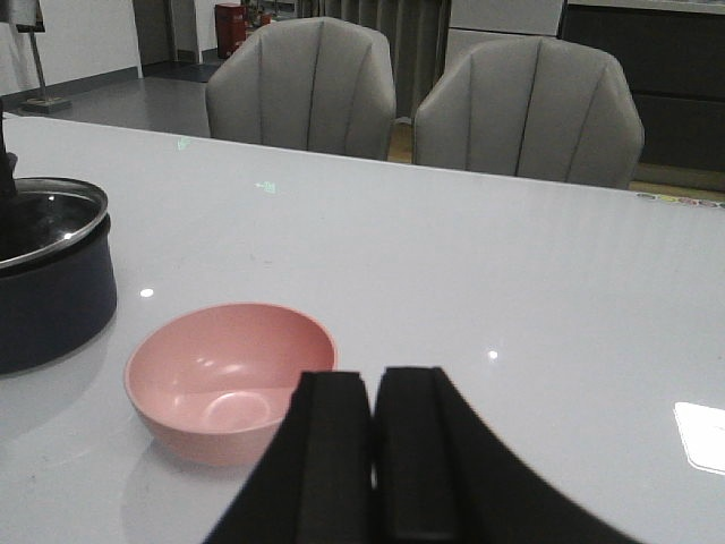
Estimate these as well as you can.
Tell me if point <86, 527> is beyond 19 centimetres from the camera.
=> Yep
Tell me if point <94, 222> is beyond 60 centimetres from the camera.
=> Nope
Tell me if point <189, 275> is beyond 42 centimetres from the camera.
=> Yep
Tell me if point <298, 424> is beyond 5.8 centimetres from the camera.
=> Yep
